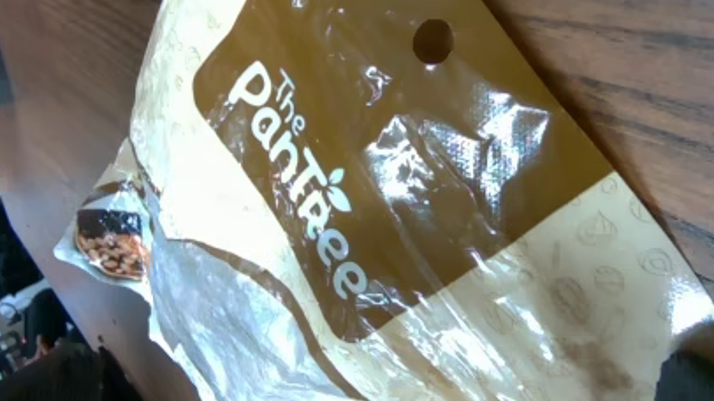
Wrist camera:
In gripper coordinates, the vertical delta from the gripper's pointing axis to the packet @ (396, 257) is 0.4 inches up.
The forward offset of the packet @ (396, 257) from the gripper's fingertips along the gripper's axis is 0.9 inches.
